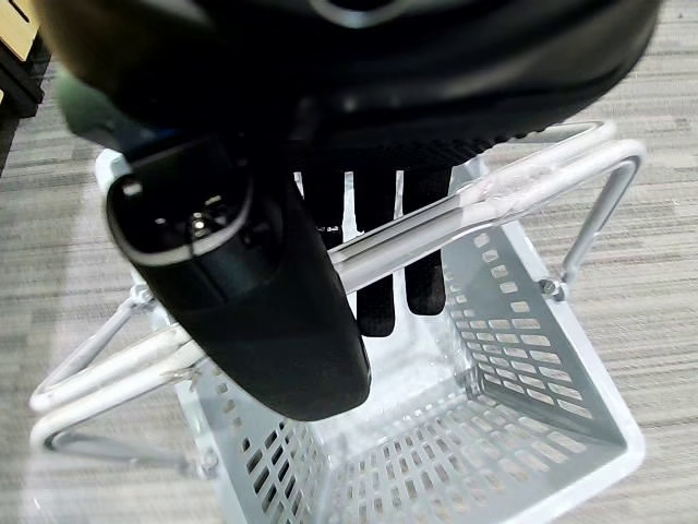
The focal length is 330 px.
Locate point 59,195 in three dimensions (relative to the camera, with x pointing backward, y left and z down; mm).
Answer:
(-785, 685, -181)

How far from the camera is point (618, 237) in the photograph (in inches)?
26.10

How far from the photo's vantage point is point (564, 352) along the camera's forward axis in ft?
0.800

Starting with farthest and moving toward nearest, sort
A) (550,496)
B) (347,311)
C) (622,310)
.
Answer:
1. (622,310)
2. (550,496)
3. (347,311)

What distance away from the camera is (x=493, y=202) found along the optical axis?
0.106 metres

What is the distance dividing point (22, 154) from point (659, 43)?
67.24 inches

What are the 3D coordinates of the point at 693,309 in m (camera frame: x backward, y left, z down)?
(-0.603, -0.642, 0.070)

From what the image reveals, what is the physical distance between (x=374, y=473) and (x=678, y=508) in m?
0.546

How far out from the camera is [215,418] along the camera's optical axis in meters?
0.232

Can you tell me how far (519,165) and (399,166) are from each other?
0.062 meters

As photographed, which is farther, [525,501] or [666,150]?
[666,150]

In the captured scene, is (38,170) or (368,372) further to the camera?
(38,170)

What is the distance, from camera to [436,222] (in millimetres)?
99

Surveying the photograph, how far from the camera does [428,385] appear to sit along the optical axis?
0.436 metres

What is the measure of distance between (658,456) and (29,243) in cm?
128.9

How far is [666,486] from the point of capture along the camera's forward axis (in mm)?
514

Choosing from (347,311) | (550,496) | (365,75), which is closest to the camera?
(365,75)

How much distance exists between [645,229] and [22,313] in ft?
4.197

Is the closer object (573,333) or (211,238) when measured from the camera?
(211,238)

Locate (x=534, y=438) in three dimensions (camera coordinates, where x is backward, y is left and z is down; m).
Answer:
(-0.281, -0.160, 0.142)

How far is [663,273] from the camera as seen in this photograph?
0.630 metres

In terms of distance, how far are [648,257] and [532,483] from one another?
63.3 centimetres

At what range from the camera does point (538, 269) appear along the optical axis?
0.240 metres
